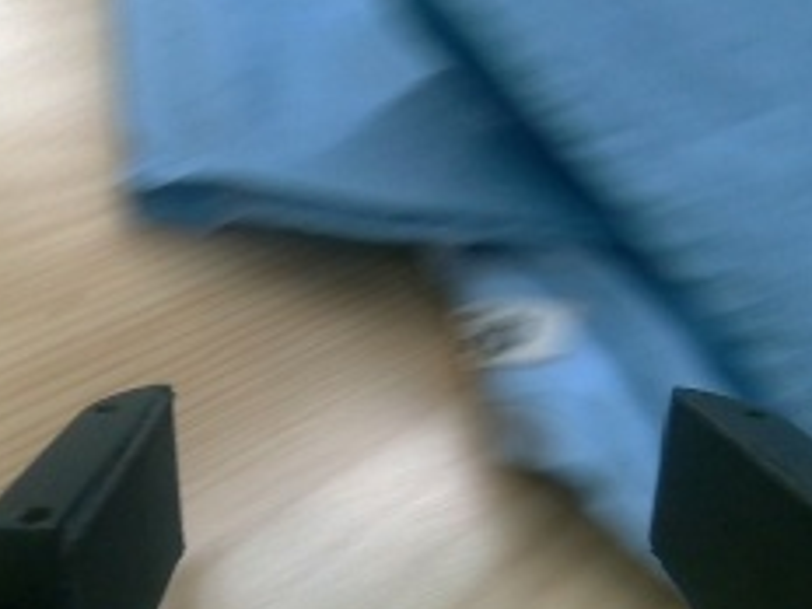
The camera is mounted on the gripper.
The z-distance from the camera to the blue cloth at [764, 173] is 142 mm.
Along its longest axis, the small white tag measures 22 mm.
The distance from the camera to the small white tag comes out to 145 mm.
